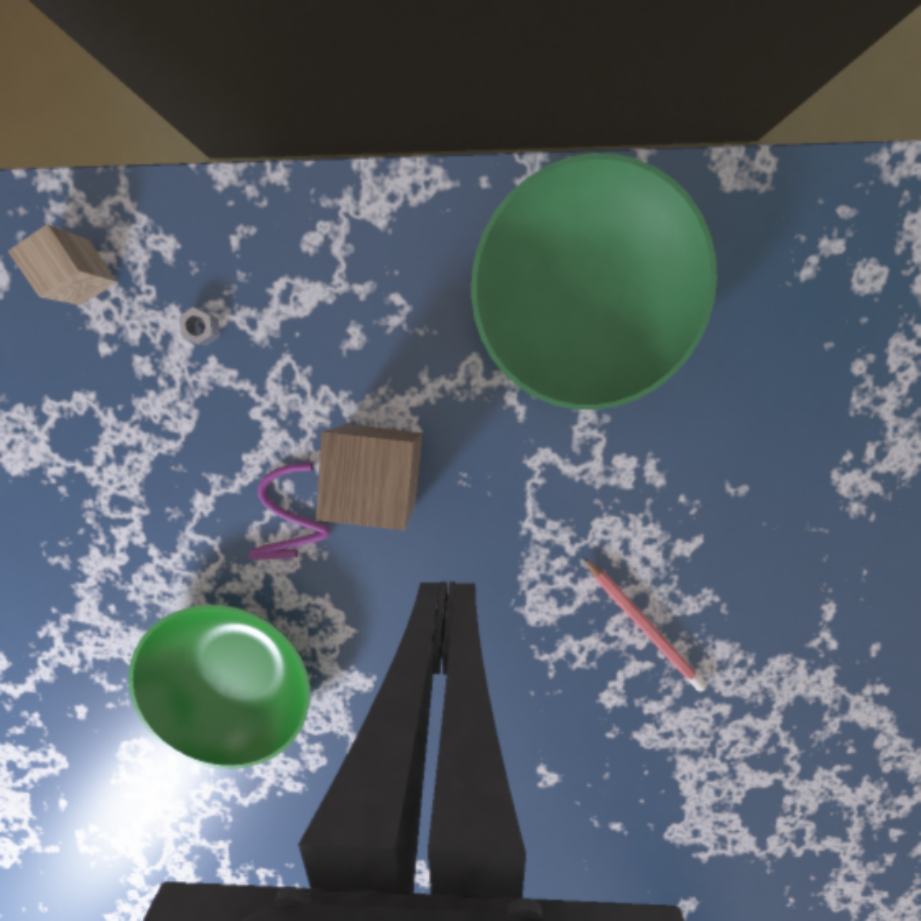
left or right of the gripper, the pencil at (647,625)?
Right.
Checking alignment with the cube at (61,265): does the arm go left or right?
Left.
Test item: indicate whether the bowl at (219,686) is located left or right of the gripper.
Left.
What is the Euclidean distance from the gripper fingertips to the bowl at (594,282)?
21.6 cm.
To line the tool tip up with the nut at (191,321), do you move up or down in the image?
Up.
